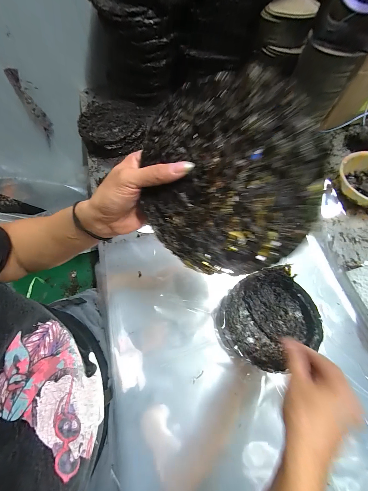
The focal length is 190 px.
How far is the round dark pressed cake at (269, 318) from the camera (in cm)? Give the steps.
Edge pixels: (231, 288), (284, 372)
Real size ≈ 20.1 cm
Size in the image = √((284 − 231)² + (372 − 288)²) = 99 px
Distance from the camera = focal length × real size ÷ size in the image = 190 × 20.1 ÷ 99 = 38.6 cm
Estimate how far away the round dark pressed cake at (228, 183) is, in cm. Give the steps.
Edge pixels: (246, 64), (246, 274)
Real size ≈ 22.8 cm
Size in the image = 274 − 64 = 210 px
Distance from the camera = focal length × real size ÷ size in the image = 190 × 22.8 ÷ 210 = 20.6 cm
